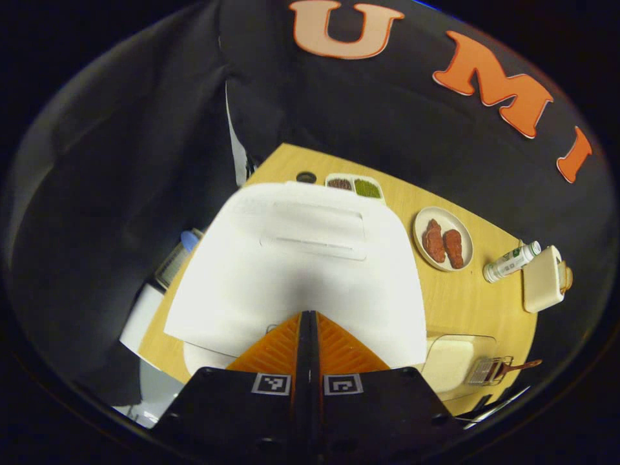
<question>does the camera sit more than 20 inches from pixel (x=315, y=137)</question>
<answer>Yes</answer>
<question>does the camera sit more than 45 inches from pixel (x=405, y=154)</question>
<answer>No</answer>
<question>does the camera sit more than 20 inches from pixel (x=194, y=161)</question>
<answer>Yes</answer>
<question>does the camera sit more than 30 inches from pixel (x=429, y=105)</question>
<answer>No</answer>
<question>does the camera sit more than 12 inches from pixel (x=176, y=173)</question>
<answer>Yes</answer>
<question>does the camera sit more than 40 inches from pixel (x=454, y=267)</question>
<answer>No</answer>
